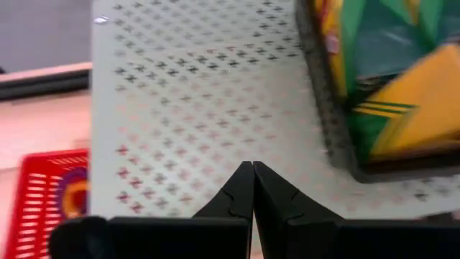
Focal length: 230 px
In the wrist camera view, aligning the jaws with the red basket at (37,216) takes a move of 212 millimeters to the left and 114 millimeters down.
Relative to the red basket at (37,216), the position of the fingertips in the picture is higher.
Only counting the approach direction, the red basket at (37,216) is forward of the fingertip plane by 98 millimeters.
